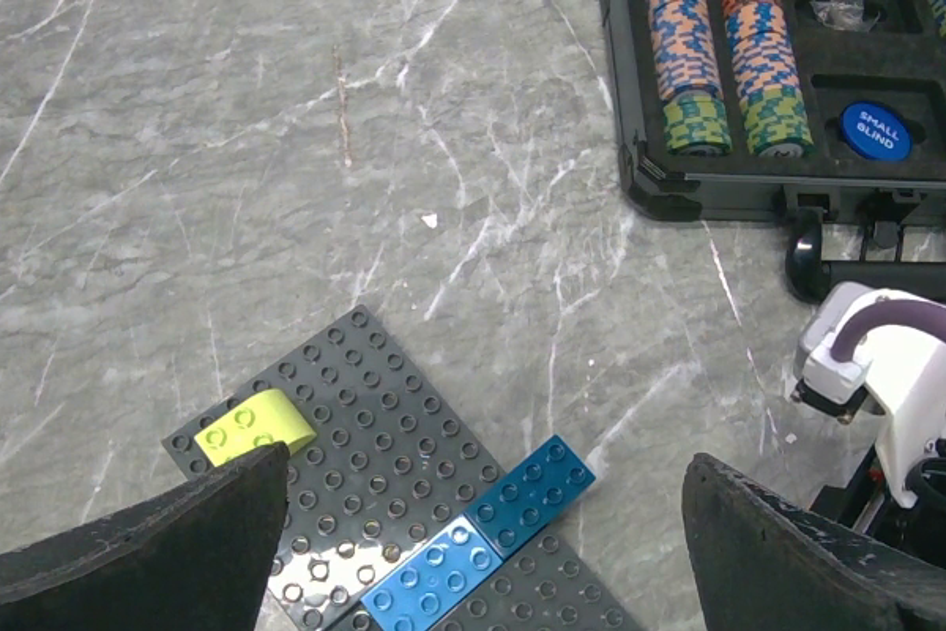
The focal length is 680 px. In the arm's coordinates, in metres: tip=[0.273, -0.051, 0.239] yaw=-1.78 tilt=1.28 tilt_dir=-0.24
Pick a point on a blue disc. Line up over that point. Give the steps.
Blue disc: pixel (877, 134)
Spot straight below the gripper: (454, 574)
Offset right in the image ≈ 0.264 m
Offset up in the image ≈ 0.283 m
Image right, in the arm's axes = (cos(yaw), sin(yaw)) = (cos(-1.78), sin(-1.78)) = (-0.208, -0.978)
Image up, in the arm's axes = (-sin(yaw), cos(yaw)) = (0.978, -0.208)
Move = offset right * image right + offset up * image up = 0.264 * (-0.208, -0.978) + 0.283 * (0.978, -0.208) = (0.222, -0.317) m
Target = tip + move = (0.273, -0.051) + (0.222, -0.317) = (0.495, -0.368) m
Length of the move = sqrt(0.222^2 + (-0.317)^2) = 0.387 m
Lined up already (within 0.02 m)? 0.387 >= 0.02, so no
